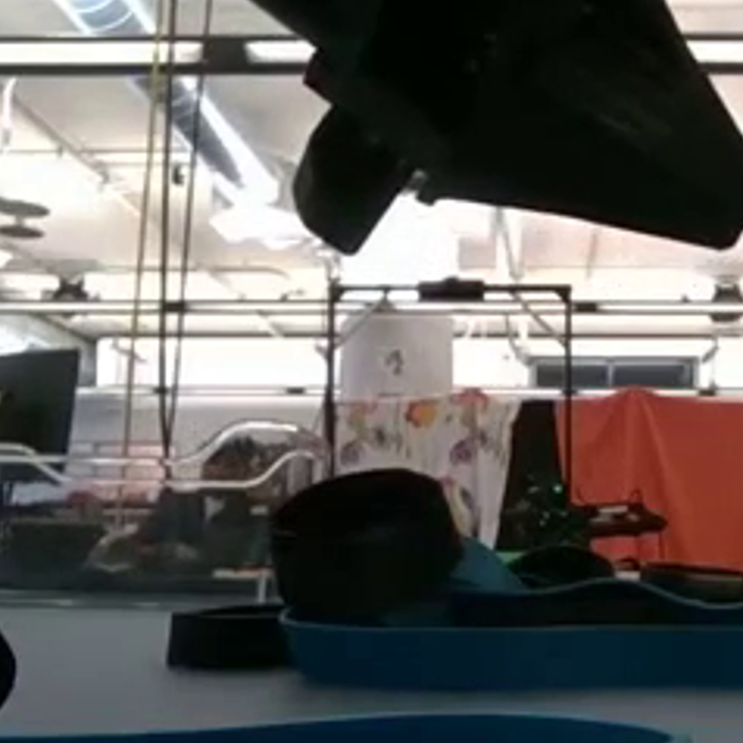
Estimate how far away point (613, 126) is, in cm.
21.2
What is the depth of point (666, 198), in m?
0.247
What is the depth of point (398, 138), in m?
0.254
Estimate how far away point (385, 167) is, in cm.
30.3
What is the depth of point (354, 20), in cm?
20.9
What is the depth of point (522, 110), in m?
0.211
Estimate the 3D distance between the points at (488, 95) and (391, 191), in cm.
10.5
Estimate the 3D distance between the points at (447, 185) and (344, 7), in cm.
5.1
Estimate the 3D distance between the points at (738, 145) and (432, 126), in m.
0.072
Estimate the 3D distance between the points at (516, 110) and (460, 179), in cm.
3.5
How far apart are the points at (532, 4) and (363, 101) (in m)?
0.088
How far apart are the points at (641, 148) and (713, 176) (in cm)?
2.2
